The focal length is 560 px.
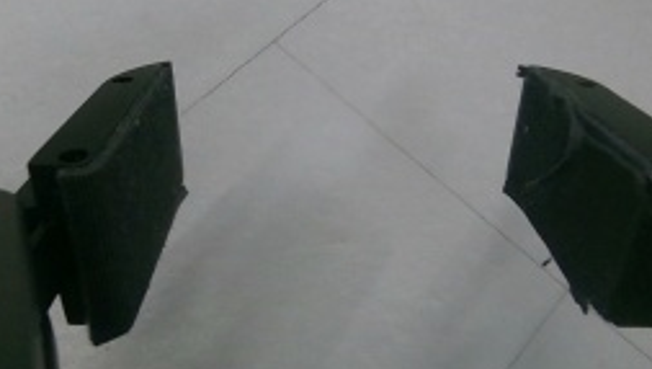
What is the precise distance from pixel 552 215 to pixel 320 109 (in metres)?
0.063

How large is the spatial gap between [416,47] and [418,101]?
1.7 centimetres

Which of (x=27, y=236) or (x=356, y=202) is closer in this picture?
(x=27, y=236)

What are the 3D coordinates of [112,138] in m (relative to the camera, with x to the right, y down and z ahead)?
(-0.031, -0.007, 0.081)

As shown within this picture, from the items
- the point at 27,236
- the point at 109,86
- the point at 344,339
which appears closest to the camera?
the point at 27,236

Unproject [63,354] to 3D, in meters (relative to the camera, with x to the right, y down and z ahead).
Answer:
(-0.053, 0.034, 0.113)

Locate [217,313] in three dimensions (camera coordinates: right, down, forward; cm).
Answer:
(-2.3, 2.7, 11.9)

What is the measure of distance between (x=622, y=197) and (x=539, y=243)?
0.052 meters

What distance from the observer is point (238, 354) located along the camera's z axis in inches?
4.56

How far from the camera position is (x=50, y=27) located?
0.472ft

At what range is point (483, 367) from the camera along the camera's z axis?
0.390 feet

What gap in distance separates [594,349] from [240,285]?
0.251 ft

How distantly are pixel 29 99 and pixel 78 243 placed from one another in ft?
0.249

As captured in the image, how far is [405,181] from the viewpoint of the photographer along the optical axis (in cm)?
13.4

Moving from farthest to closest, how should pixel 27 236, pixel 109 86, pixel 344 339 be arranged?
pixel 344 339 → pixel 109 86 → pixel 27 236

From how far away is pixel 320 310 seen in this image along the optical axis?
0.121 meters

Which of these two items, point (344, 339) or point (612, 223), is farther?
point (344, 339)

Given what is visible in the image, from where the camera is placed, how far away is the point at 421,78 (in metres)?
0.145

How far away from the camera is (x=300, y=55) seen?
0.146 metres

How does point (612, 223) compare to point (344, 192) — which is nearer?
point (612, 223)

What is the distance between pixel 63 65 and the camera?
0.140 metres

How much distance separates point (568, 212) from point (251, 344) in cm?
6.6

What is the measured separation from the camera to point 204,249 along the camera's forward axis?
12.4 centimetres
